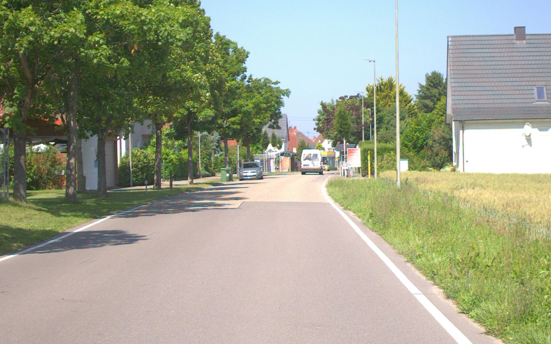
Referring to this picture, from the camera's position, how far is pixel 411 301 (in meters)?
12.5

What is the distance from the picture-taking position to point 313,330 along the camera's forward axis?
10.4 m

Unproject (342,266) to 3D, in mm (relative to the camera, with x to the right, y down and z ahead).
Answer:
(930, 1307, 16449)

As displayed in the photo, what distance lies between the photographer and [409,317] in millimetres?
11200

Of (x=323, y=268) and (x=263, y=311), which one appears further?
(x=323, y=268)

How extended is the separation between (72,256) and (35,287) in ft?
15.0

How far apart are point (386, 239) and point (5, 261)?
736 centimetres

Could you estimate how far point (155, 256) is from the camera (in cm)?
1841

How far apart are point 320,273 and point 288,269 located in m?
0.62

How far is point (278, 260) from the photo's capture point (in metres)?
17.3

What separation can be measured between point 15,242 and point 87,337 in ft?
41.2

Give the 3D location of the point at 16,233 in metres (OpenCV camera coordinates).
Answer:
(-5.17, 1.22, 23.61)

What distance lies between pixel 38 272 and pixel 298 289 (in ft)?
13.5

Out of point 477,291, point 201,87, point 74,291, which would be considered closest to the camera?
point 477,291

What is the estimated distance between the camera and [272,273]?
603 inches

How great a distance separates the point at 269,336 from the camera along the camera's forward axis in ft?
33.1

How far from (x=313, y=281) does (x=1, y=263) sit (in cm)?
545

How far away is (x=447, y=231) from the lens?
1891cm

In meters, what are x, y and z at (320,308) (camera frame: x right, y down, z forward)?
(0.45, 1.37, 11.93)

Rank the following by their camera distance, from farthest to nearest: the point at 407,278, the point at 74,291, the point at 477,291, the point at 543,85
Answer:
the point at 543,85
the point at 407,278
the point at 74,291
the point at 477,291

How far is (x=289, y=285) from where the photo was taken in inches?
549

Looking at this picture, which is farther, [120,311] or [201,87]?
[201,87]

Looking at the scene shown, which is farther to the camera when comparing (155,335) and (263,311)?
(263,311)
